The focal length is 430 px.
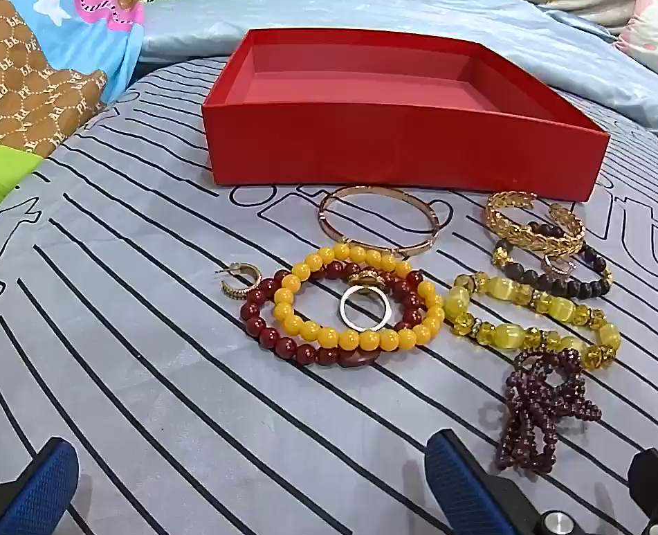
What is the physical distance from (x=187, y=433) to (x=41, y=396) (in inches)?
2.44

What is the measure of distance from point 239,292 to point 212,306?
1.3 centimetres

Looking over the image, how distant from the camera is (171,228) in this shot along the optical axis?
0.21m

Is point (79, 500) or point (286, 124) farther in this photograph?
point (286, 124)

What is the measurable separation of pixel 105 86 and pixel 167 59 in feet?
0.33

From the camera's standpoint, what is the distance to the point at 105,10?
0.46 meters

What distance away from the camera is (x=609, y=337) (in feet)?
0.53

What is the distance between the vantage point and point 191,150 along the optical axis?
0.888ft

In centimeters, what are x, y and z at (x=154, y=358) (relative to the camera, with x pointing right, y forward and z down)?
(-6.5, 14.7, 3.4)

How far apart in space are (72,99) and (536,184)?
1.303 ft

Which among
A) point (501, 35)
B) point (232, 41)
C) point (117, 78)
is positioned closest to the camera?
point (117, 78)

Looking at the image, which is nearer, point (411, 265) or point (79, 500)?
point (79, 500)

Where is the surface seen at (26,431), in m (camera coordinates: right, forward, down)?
(-0.107, 0.116, 0.058)

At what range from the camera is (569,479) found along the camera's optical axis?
12.0 cm

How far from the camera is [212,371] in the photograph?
0.15 m

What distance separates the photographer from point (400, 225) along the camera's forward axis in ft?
0.70

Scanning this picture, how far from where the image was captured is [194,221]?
0.692 feet

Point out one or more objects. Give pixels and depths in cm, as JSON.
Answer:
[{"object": "jewelry", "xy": [414, 292], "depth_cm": 17.7}]
